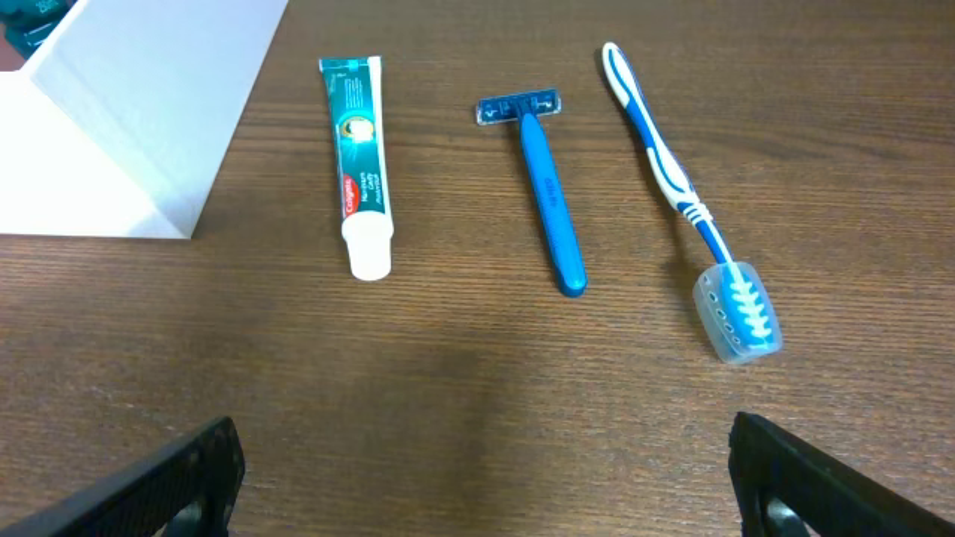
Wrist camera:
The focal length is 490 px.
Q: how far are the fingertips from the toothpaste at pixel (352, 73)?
Approx. 9.0 inches
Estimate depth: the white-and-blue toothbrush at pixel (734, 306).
Approx. 6.8 inches
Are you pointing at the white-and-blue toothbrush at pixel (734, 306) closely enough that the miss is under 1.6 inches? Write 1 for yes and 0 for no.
0
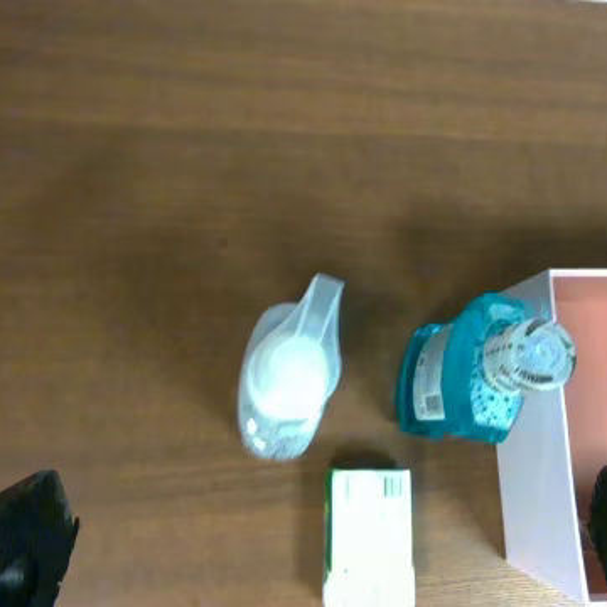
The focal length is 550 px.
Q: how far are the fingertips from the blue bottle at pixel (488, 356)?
Approx. 6.9 inches
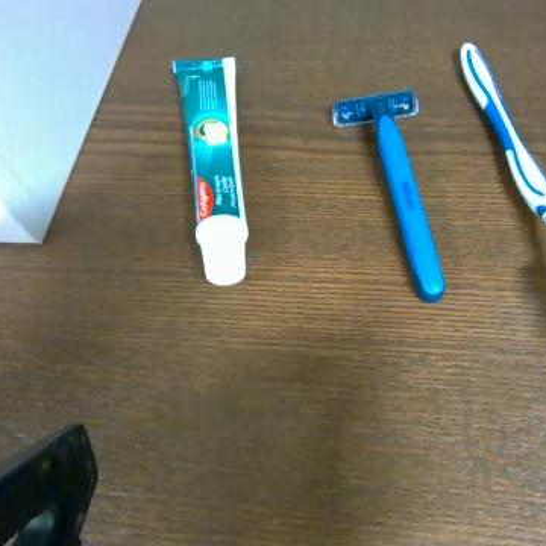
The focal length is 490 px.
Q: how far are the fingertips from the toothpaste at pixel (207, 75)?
Approx. 9.0 inches
